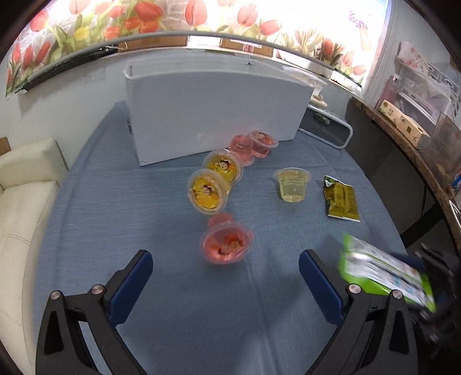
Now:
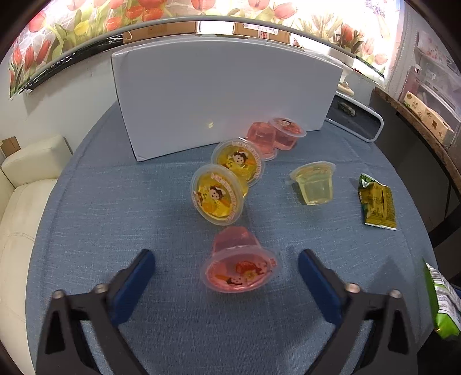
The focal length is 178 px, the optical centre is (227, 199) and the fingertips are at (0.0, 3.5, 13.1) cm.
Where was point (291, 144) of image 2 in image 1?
[266, 152]
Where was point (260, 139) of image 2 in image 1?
[240, 149]
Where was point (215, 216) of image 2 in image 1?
[206, 208]
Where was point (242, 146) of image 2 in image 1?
[226, 155]
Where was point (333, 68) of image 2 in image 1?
[304, 88]
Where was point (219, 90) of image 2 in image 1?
[210, 109]
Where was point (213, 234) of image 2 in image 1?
[205, 221]
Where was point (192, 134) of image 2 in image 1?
[186, 144]
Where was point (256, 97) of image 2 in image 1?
[238, 114]
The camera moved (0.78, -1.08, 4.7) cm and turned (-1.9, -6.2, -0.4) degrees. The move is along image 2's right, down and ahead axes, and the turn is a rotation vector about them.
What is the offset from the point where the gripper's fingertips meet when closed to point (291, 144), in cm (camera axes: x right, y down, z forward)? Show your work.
Match in image 1: (266, 152)
Lens distortion: small
Corrected for the turn = (266, 152) rotated by (1.9, 6.2, 0.4) degrees = (288, 144)
Parallax in x = 288 - 291 = -3 px, too small to triangulate
Estimated depth ≈ 20.3 cm
Right of the camera ≈ 8.0 cm
Down from the camera ≈ -6.9 cm
Offset = (right, down, depth) - fingertips = (8.0, -6.9, 20.3) - (0.0, 3.5, 13.1) = (8.0, -10.4, 7.2) cm
Between the fingers? no
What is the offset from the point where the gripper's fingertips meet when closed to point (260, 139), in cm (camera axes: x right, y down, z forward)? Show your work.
Match in image 1: (240, 149)
Lens distortion: small
Corrected for the turn = (240, 149) rotated by (1.9, 6.2, 0.4) degrees = (260, 142)
Parallax in y = 142 - 139 = 3 px, too small to triangulate
Estimated depth ≈ 18.6 cm
Right of the camera ≈ 3.7 cm
Down from the camera ≈ -6.6 cm
Offset = (right, down, depth) - fingertips = (3.7, -6.6, 18.6) - (0.0, 3.5, 13.1) = (3.7, -10.1, 5.5) cm
Between the fingers? no
